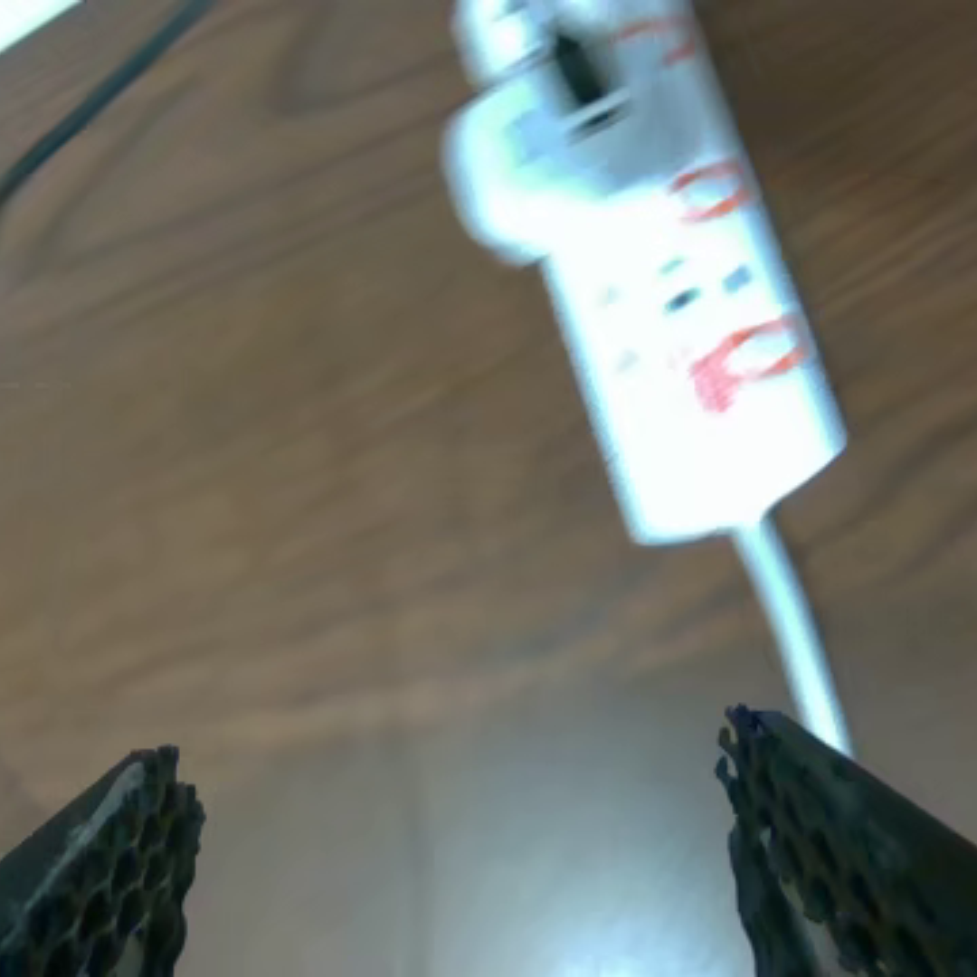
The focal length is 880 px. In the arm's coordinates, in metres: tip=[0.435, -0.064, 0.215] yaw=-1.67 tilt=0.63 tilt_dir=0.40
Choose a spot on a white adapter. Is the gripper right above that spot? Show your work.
White adapter: at (601, 177)
Where the gripper would land: (639, 655)
Error right in the picture ≈ -0.003 m
Error up in the picture ≈ 0.147 m
Picture right, in the arm's axes = (cos(yaw), sin(yaw)) = (cos(-1.67), sin(-1.67)) = (-0.099, -0.995)
Picture up, in the arm's axes = (-sin(yaw), cos(yaw)) = (0.995, -0.099)
Move = error right × picture right + error up × picture up = -0.003 × (-0.099, -0.995) + 0.147 × (0.995, -0.099) = (0.147, -0.012) m
Goal = tip + move = (0.435, -0.064) + (0.147, -0.012) = (0.582, -0.076) m
Length of the move = √(0.147² + (-0.012)²) = 0.147 m
Lined up (within 0.02 m)? 0.147 ≥ 0.02, so no
